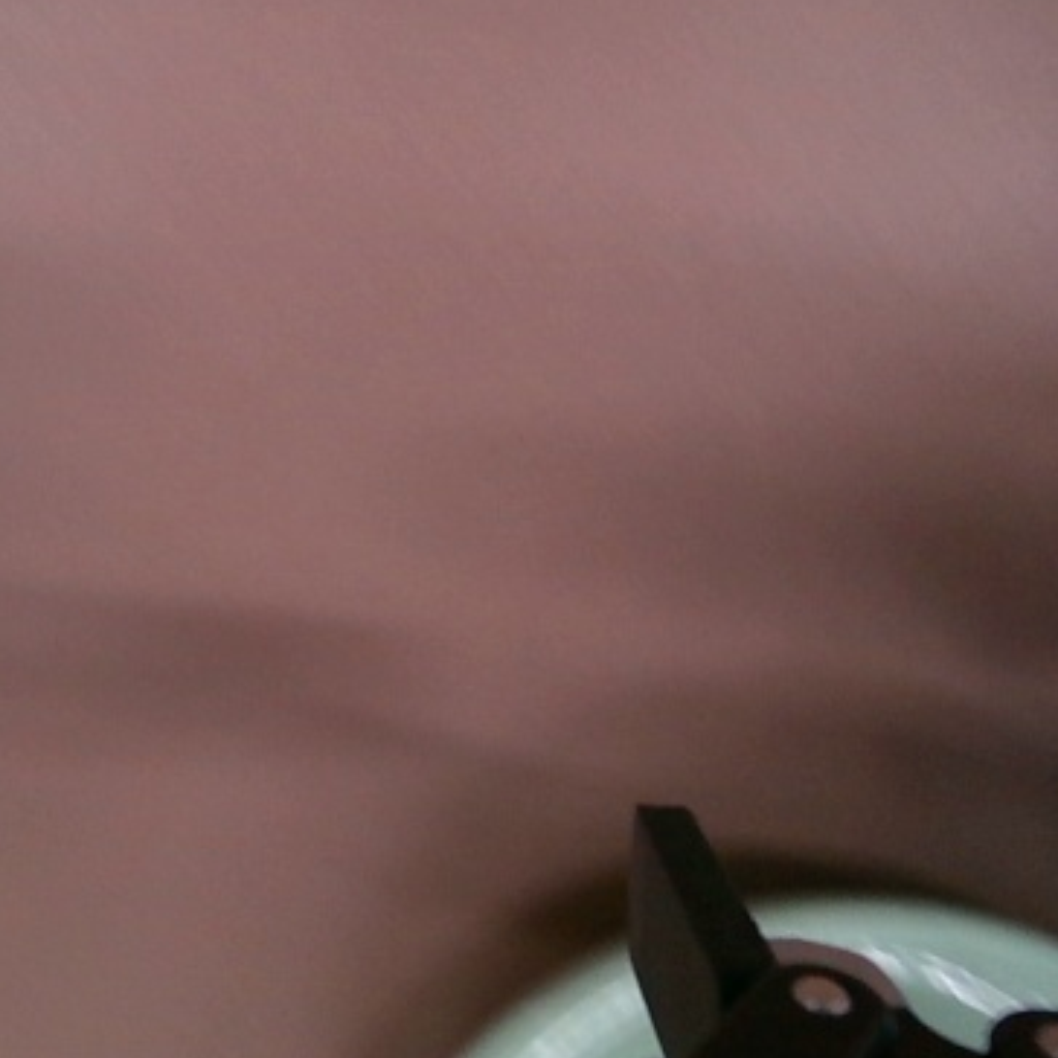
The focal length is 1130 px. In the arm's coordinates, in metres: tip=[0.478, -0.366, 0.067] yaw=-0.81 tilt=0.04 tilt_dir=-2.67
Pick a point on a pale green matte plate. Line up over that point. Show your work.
Pale green matte plate: pixel (571, 1047)
Going straight down, the gripper lands at: (326, 689)
Error right in the picture ≈ 0.052 m
Error up in the picture ≈ -0.081 m
Picture right, in the arm's axes = (cos(yaw), sin(yaw)) = (cos(-0.81), sin(-0.81)) = (0.689, -0.724)
Picture up, in the arm's axes = (-sin(yaw), cos(yaw)) = (0.724, 0.689)
Move = error right · picture right + error up · picture up = 0.052 · (0.689, -0.724) + (-0.081) · (0.724, 0.689) = (-0.023, -0.093) m
New position = tip + move = (0.478, -0.366) + (-0.023, -0.093) = (0.455, -0.459) m
Distance to move = √((-0.023)² + (-0.093)²) = 0.096 m
Lined up before the move (within 0.02 m)? 0.096 ≥ 0.02, so no
